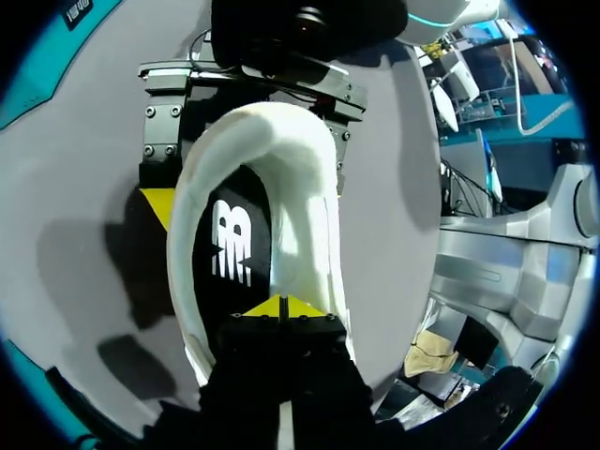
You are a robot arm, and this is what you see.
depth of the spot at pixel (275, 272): 12.7 cm.
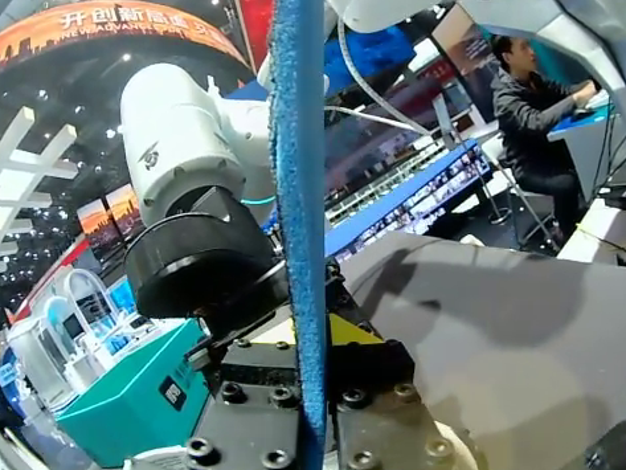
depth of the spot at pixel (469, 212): 247.2 cm.
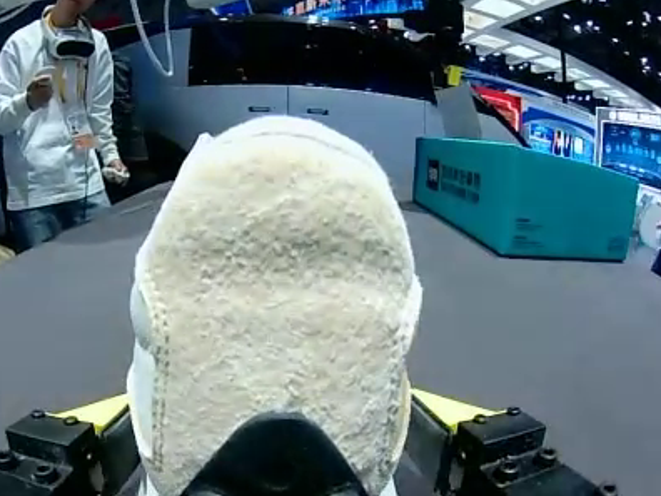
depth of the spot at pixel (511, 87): 434.4 cm.
